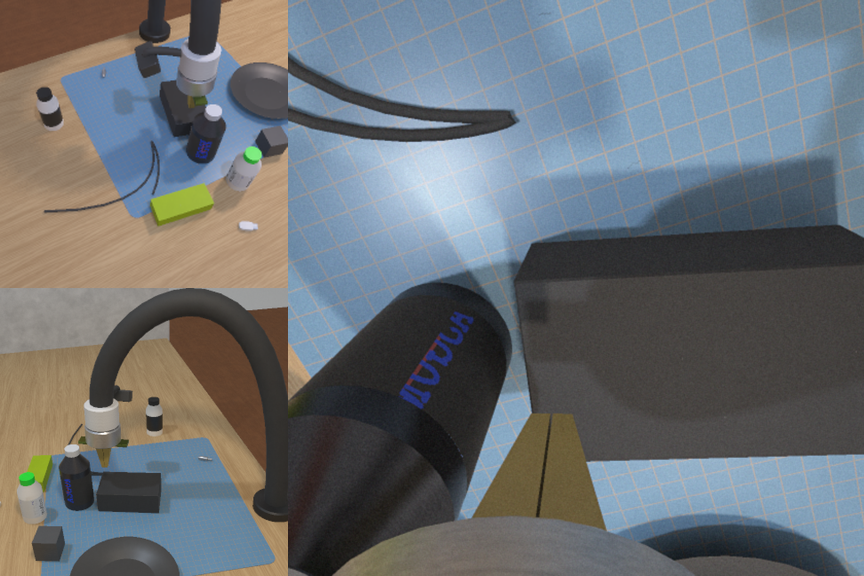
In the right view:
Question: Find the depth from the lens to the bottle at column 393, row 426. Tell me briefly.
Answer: 12.6 centimeters from the camera.

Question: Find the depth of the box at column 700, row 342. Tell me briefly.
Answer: 16.3 centimeters from the camera.

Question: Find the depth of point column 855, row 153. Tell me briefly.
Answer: 18.1 centimeters from the camera.

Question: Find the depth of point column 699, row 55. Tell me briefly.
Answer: 17.1 centimeters from the camera.

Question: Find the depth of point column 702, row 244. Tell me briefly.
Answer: 18.0 centimeters from the camera.

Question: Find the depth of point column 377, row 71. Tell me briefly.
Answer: 17.8 centimeters from the camera.

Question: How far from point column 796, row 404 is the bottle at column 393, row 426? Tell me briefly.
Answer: Estimated: 14.0 centimeters.

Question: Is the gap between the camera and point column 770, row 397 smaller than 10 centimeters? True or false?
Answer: False

